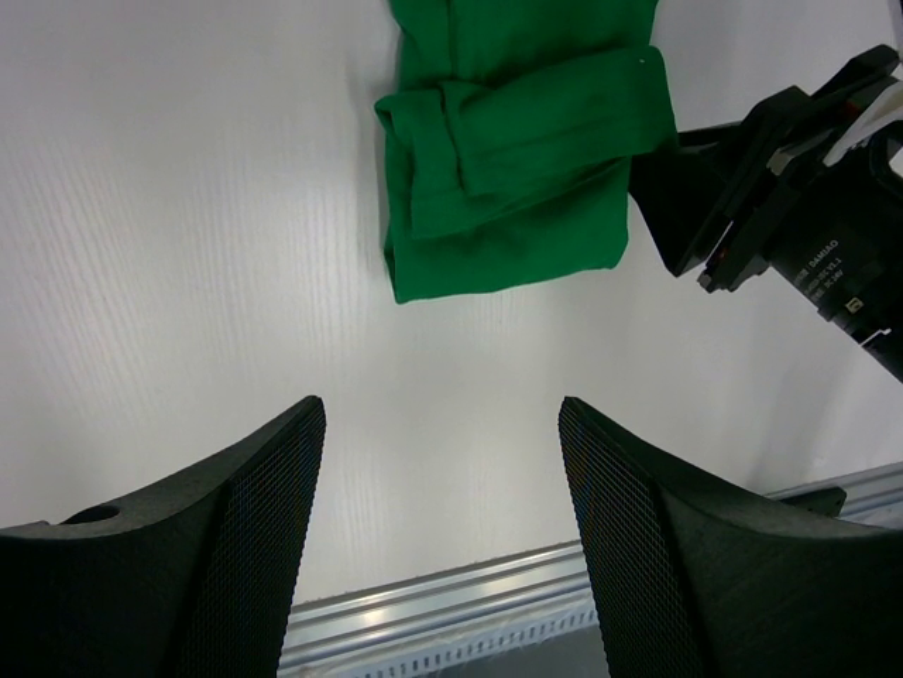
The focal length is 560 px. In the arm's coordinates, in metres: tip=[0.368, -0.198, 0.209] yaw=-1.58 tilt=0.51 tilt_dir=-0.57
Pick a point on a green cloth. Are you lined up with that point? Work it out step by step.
Green cloth: pixel (518, 116)
Going straight down, the gripper lands at: (344, 230)
Error right in the picture ≈ 0.090 m
Error up in the picture ≈ 0.062 m
Picture right, in the arm's axes = (cos(yaw), sin(yaw)) = (cos(-1.58), sin(-1.58)) = (-0.009, -1.000)
Picture up, in the arm's axes = (-sin(yaw), cos(yaw)) = (1.000, -0.009)
Move = error right × picture right + error up × picture up = 0.090 × (-0.009, -1.000) + 0.062 × (1.000, -0.009) = (0.061, -0.091) m
New position = tip + move = (0.368, -0.198) + (0.061, -0.091) = (0.429, -0.289) m
Distance to move = √(0.061² + (-0.091)²) = 0.110 m
Lined up (within 0.02 m)? 0.110 ≥ 0.02, so no
